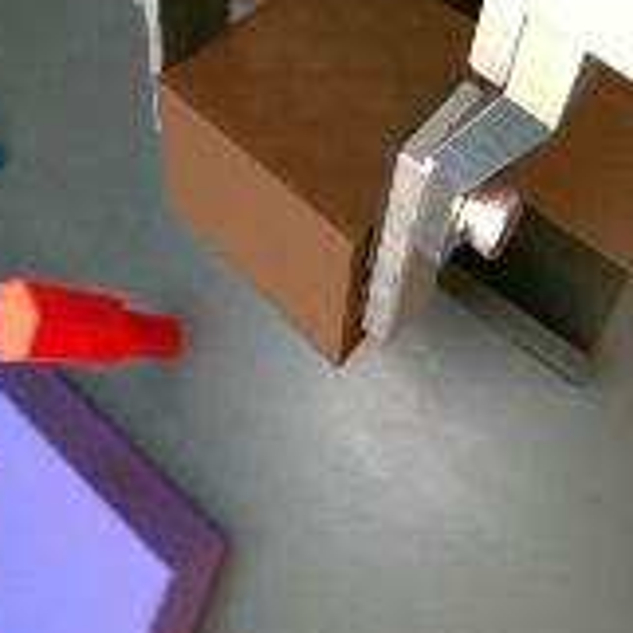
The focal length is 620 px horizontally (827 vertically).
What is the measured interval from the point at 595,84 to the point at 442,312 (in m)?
0.103

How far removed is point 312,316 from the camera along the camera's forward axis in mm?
150

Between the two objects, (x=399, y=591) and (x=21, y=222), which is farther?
(x=21, y=222)

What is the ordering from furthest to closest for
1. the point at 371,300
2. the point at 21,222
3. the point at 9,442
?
the point at 21,222, the point at 9,442, the point at 371,300

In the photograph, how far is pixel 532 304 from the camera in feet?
0.779

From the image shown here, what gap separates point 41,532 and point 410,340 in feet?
0.543

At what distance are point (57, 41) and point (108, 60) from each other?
3.8cm

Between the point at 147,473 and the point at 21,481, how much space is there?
5.6 centimetres

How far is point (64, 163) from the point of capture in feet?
1.047

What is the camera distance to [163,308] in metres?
0.296

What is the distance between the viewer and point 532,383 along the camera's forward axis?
244mm

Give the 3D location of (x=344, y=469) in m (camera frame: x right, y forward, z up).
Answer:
(0.011, 0.264, -0.049)

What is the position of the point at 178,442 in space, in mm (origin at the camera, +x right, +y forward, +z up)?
(-66, 289, -45)

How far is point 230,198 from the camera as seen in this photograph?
154mm

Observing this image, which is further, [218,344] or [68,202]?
[68,202]

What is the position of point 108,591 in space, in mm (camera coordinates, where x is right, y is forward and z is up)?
(-82, 235, -82)

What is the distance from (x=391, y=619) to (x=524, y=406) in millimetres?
83

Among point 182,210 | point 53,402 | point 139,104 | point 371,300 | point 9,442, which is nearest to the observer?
point 371,300

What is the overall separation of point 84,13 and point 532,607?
11.85 inches

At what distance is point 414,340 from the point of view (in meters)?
0.258

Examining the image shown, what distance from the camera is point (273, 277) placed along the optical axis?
155 mm

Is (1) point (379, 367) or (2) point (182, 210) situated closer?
(2) point (182, 210)

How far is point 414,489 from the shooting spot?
25.5cm
